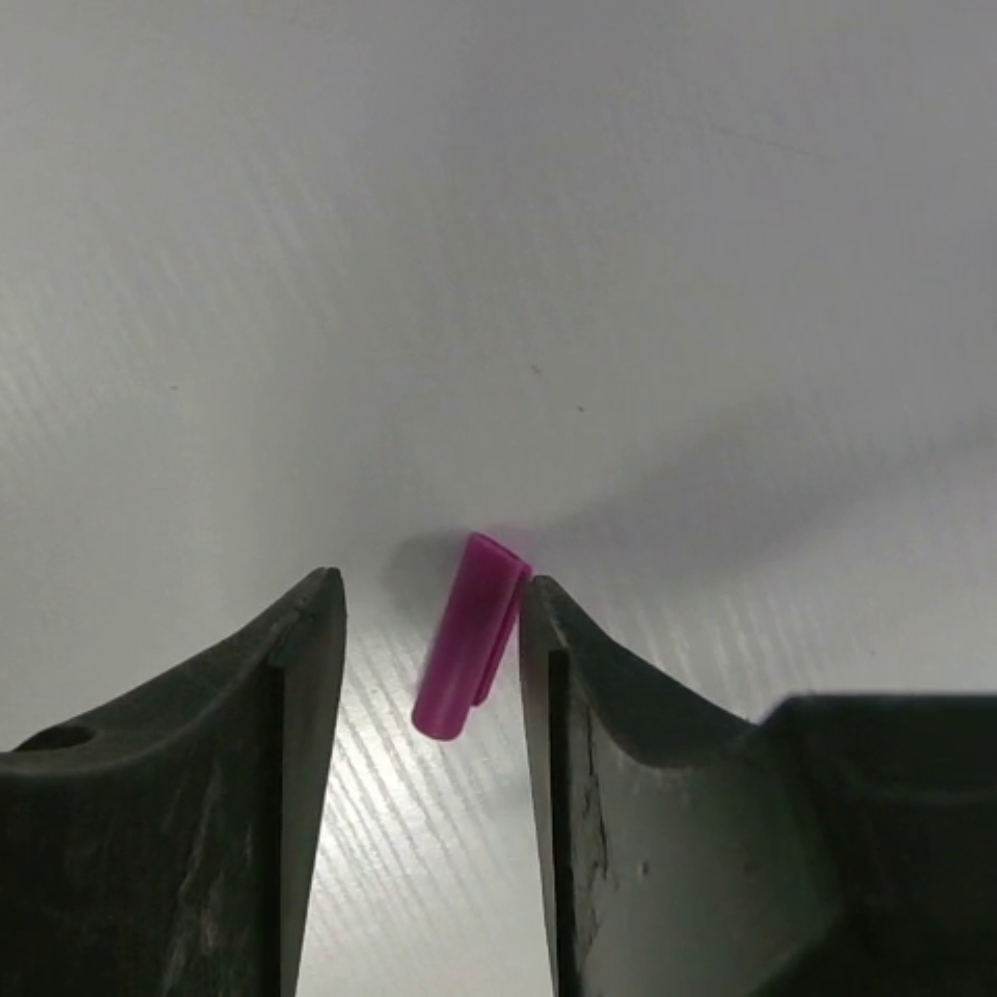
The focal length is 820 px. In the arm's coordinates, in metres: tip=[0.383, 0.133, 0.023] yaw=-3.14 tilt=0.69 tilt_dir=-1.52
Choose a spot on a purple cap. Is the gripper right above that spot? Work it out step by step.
Purple cap: pixel (493, 572)
Going straight down, the gripper lands at: (450, 571)
Gap right in the picture ≈ 0.009 m
Gap up in the picture ≈ 0.000 m
Picture right, in the arm's axes = (cos(yaw), sin(yaw)) = (cos(-3.14), sin(-3.14)) = (-1.000, -0.002)
Picture up, in the arm's axes = (-sin(yaw), cos(yaw)) = (0.002, -1.000)
Move = gap right × picture right + gap up × picture up = 0.009 × (-1.000, -0.002) + 0.000 × (0.002, -1.000) = (-0.009, 0.000) m
New position = tip + move = (0.383, 0.133) + (-0.009, 0.000) = (0.374, 0.133) m
Length of the move = √((-0.009)² + 0.000²) = 0.009 m
Lined up (within 0.02 m)? 0.009 < 0.02, so yes
